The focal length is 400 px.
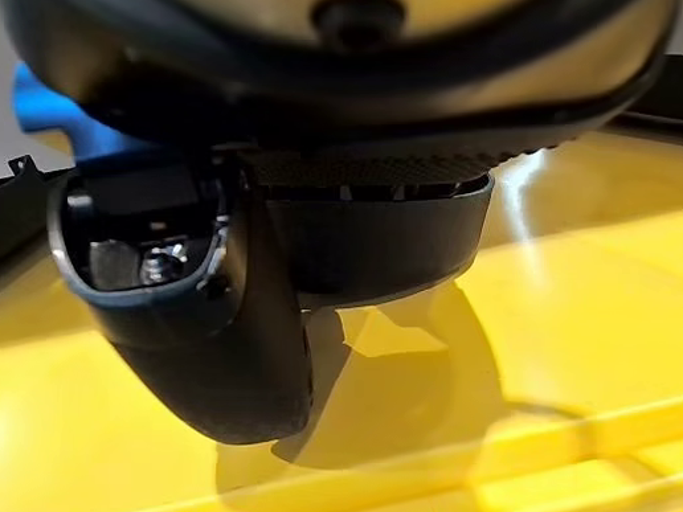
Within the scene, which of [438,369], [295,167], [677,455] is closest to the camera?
[295,167]

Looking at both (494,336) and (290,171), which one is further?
(494,336)

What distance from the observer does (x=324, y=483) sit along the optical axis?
9.7cm

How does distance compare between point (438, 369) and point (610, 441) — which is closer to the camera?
point (610, 441)

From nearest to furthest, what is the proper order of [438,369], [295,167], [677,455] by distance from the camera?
[295,167] → [677,455] → [438,369]

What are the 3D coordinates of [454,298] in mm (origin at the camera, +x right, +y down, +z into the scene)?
(45, 17, 158)

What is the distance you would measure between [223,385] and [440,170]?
51mm

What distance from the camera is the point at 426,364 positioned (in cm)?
12.9

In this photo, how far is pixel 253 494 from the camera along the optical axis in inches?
3.82

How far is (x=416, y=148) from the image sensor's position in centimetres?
6.1

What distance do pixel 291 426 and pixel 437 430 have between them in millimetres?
47

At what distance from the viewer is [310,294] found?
0.084 metres

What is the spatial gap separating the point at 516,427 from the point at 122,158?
0.108 meters

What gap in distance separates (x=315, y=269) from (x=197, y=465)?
0.069 m

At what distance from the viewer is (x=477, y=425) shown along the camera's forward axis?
0.106 meters

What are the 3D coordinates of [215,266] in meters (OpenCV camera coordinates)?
(-0.017, 0.002, 0.054)

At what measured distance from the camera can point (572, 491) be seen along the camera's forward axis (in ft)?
0.286

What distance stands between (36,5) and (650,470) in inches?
5.37

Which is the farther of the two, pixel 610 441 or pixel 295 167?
pixel 610 441

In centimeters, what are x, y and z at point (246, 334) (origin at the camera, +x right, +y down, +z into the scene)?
(-1.4, 1.2, 6.1)

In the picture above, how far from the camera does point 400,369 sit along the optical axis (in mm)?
128

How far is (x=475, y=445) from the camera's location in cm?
10.1
